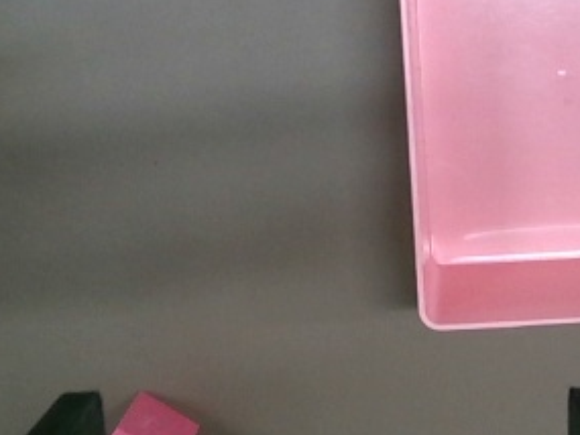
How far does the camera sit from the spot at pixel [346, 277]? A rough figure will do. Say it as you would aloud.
sixty-six centimetres
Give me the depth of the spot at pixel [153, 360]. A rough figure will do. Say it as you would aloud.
seventy-one centimetres
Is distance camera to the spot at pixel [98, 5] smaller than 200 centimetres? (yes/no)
yes
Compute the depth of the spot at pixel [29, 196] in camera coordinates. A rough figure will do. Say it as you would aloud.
sixty-eight centimetres
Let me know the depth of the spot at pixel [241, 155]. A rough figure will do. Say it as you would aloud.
sixty-four centimetres
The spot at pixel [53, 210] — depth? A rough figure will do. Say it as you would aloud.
sixty-eight centimetres
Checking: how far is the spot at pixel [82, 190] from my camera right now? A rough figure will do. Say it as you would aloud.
sixty-seven centimetres
